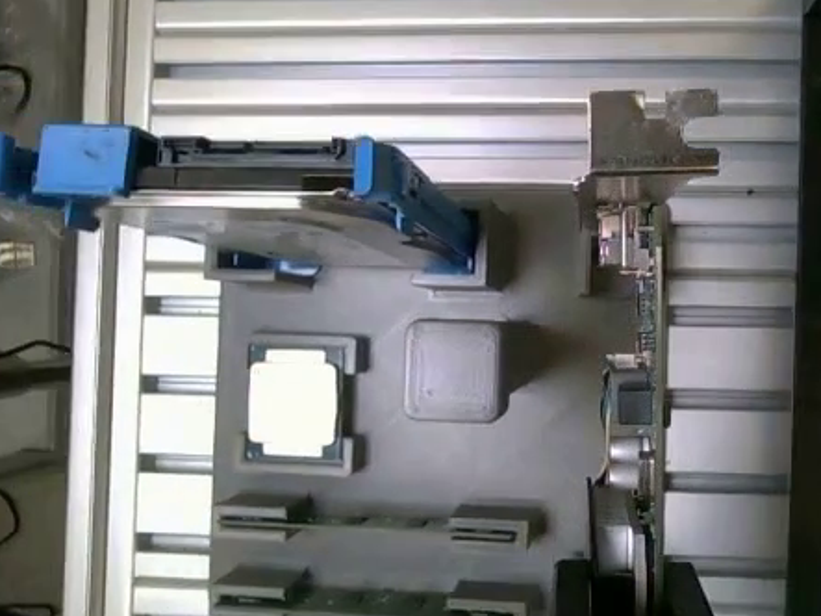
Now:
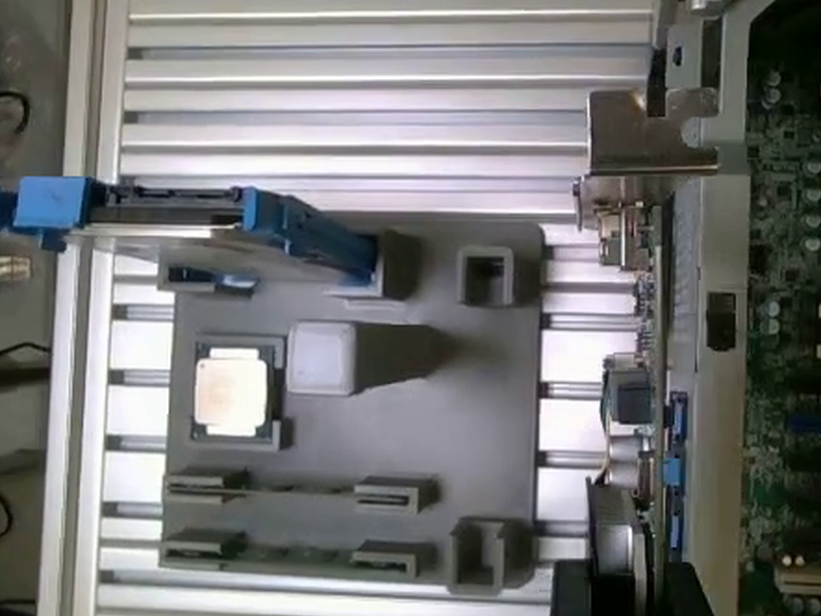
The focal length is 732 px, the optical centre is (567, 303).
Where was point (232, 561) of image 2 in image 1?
[297, 609]
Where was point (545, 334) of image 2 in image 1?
[672, 332]
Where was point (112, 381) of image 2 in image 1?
[144, 388]
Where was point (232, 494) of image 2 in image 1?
[297, 528]
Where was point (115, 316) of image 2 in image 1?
[148, 310]
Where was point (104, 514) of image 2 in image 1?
[138, 548]
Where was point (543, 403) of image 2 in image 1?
[673, 415]
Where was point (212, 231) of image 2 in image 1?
[300, 198]
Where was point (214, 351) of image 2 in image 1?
[270, 353]
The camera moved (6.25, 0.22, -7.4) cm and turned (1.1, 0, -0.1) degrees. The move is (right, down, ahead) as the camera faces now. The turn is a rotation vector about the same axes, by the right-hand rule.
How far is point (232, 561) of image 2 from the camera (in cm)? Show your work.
In image 1: (297, 609)
Lens distortion: small
Corrected for the turn = (297, 609) rotated by (-1.1, 0, 0.1) degrees = (294, 625)
Disparity in y = 625 − 561 = 64 px
Pixels from centre = 625 − 303 = 322 px
Depth = (focal length × move down − pixels from centre × move ahead) ÷ disparity = (732 × 0.22 − 322 × (-7.4)) ÷ 64 = (161.04 − (-2382.8)) ÷ 64 = 2543.84 ÷ 64 = 39.7 cm
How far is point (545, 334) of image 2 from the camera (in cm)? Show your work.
In image 1: (672, 332)
Lens distortion: small
Corrected for the turn = (672, 332) rotated by (-1.1, 0, 0.1) degrees = (672, 346)
Disparity in x = 672 − 545 = 127 px
Pixels from centre = 672 − 567 = 105 px
Depth = (focal length × move right − pixels from centre × move ahead) ÷ disparity = (732 × 6.25 − 105 × (-7.4)) ÷ 127 = (4575 − (-777)) ÷ 127 = 5352 ÷ 127 = 42.1 cm
